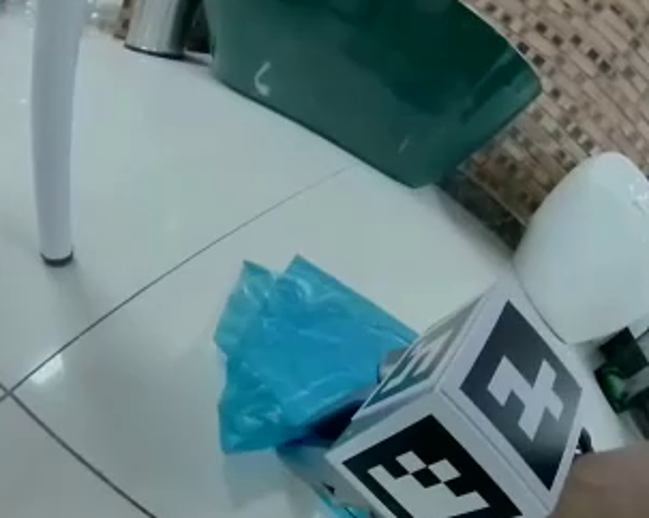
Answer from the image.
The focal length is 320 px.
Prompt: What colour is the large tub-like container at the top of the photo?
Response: Dark green

Prompt: Depth-wise, the point at [465, 99] or the point at [129, 486]: which comes first?
Response: The point at [129, 486] sits closer.

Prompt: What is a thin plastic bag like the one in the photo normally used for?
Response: It is normally used for holding or carrying things, or for collecting rubbish.

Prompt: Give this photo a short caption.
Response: Gripper over a plastic bag on a tiled floor

Prompt: Camera distance of the bag at [294, 349]?
Response: 31.9 cm or so.

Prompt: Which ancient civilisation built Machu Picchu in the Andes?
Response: The Inca

